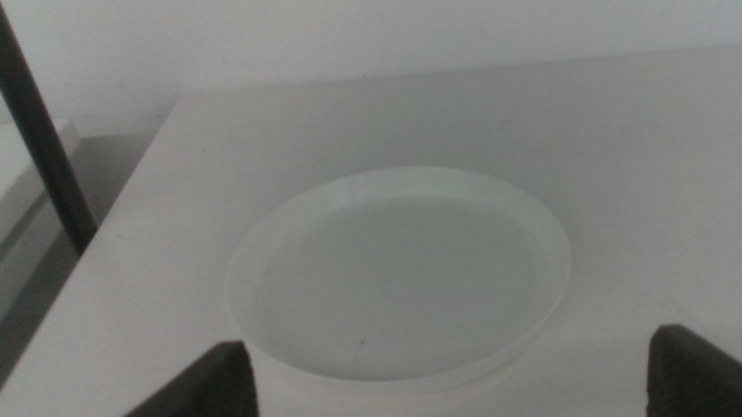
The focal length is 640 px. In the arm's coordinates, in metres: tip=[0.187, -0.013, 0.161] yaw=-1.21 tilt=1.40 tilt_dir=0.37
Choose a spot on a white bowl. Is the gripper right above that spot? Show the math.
White bowl: pixel (393, 280)
Where the gripper would land: below the picture
Offset right in the picture ≈ -0.036 m
Offset up in the picture ≈ 0.204 m
Picture right, in the arm's axes = (cos(yaw), sin(yaw)) = (cos(-1.21), sin(-1.21)) = (0.353, -0.936)
Picture up, in the arm's axes = (-sin(yaw), cos(yaw)) = (0.936, 0.353)
Move = offset right × picture right + offset up × picture up = -0.036 × (0.353, -0.936) + 0.204 × (0.936, 0.353) = (0.178, 0.106) m
Target = tip + move = (0.187, -0.013) + (0.178, 0.106) = (0.365, 0.093) m
Distance to move = √(0.178² + 0.106²) = 0.207 m
Lined up (within 0.02 m)? 0.207 ≥ 0.02, so no
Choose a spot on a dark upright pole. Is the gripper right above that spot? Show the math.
Dark upright pole: pixel (30, 100)
Where the gripper would land: below the picture
Offset right in the picture ≈ -0.245 m
Offset up in the picture ≈ 0.280 m
Picture right, in the arm's axes = (cos(yaw), sin(yaw)) = (cos(-1.21), sin(-1.21)) = (0.353, -0.936)
Picture up, in the arm's axes = (-sin(yaw), cos(yaw)) = (0.936, 0.353)
Move = offset right × picture right + offset up × picture up = -0.245 × (0.353, -0.936) + 0.280 × (0.936, 0.353) = (0.176, 0.328) m
Target = tip + move = (0.187, -0.013) + (0.176, 0.328) = (0.363, 0.315) m
Distance to move = √(0.176² + 0.328²) = 0.372 m
Lined up (within 0.02 m)? 0.372 ≥ 0.02, so no
